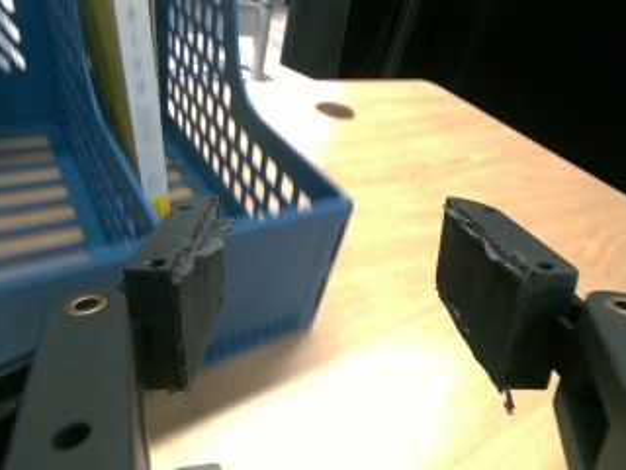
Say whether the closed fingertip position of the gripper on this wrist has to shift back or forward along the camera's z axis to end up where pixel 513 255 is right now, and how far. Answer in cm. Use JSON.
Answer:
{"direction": "back", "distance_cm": 2.8}

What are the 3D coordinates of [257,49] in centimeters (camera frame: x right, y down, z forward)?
(-27.1, -89.6, 204.8)

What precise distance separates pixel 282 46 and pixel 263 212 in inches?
85.78

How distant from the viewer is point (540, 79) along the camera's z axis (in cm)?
127.4

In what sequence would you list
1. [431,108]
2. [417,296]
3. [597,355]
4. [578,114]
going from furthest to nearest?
[578,114] > [431,108] > [417,296] > [597,355]

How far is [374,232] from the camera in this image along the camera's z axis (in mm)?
331

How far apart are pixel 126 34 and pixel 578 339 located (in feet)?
0.64

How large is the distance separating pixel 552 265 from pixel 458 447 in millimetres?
166

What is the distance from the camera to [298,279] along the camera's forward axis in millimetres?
207

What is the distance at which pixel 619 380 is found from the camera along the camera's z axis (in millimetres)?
57

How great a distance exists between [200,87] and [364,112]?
26.3cm

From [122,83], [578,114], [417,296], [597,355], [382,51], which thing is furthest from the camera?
[382,51]

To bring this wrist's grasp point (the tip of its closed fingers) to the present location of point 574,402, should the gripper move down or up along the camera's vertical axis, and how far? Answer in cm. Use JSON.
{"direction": "down", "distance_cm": 3.3}

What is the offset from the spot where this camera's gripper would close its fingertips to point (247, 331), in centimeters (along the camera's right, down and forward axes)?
(-3.5, 5.3, 10.4)

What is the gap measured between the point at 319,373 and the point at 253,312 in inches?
2.01

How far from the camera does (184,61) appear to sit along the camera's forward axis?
0.32 metres

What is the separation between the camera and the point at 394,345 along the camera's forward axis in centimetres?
24.7

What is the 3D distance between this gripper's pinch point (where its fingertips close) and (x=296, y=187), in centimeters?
11.8

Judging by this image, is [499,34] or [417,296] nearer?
[417,296]

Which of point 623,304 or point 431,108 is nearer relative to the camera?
point 623,304

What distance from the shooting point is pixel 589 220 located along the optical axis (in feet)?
1.41

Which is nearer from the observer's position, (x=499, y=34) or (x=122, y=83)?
(x=122, y=83)

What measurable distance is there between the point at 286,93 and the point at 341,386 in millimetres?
394

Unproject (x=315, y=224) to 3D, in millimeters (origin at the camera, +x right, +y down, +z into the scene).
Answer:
(1, -5, 186)

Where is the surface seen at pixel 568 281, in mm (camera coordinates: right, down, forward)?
(44, 8, 74)

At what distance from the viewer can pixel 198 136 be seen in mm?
322

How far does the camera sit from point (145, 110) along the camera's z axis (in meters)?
0.20
